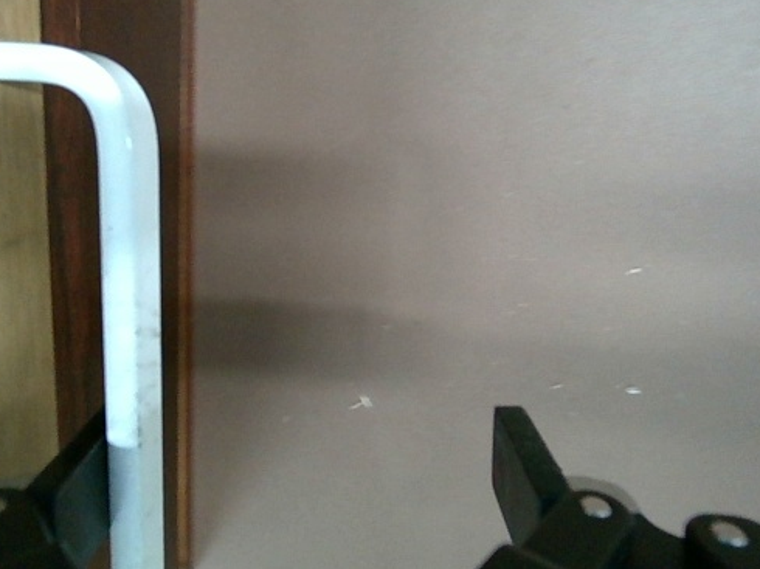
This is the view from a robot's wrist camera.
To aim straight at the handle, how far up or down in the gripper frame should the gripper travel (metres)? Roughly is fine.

Should be 0.09 m up.

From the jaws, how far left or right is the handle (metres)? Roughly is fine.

My estimate is 0.04 m to the left.

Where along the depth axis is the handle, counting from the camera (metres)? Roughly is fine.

Approximately 0.12 m.

